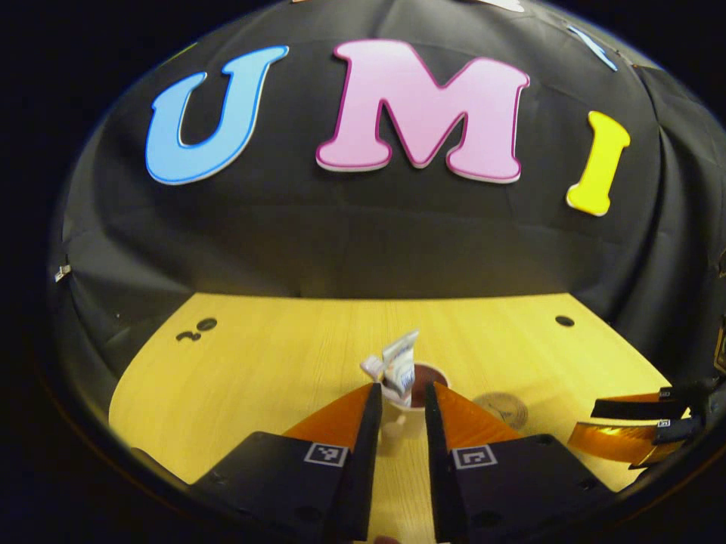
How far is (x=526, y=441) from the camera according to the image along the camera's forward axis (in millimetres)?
51

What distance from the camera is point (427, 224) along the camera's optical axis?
42.7 centimetres

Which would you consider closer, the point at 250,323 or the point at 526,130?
the point at 526,130

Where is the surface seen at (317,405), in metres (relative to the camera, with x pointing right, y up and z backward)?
(-0.076, -0.216, -0.299)

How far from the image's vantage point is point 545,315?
47.3cm

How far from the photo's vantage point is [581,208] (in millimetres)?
375

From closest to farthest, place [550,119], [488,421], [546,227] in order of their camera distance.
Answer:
[488,421] < [550,119] < [546,227]

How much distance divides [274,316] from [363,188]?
358 mm

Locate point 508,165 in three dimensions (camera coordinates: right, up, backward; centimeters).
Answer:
(25.3, 22.8, -34.2)

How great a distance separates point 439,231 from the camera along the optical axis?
0.437 metres

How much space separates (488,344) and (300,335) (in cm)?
36.8

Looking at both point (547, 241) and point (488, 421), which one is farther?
point (547, 241)

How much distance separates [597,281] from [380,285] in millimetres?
711

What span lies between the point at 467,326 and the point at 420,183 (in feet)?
1.116

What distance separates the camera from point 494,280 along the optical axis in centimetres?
51.6

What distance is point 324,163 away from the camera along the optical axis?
354 millimetres

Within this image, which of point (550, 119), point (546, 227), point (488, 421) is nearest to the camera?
point (488, 421)

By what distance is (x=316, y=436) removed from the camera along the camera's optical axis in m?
0.076

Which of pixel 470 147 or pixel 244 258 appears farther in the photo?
pixel 244 258

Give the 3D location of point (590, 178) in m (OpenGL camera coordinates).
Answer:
(0.494, 0.254, -0.323)

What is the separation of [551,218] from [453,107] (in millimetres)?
345

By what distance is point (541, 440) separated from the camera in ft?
0.160

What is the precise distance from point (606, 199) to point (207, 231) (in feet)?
3.059
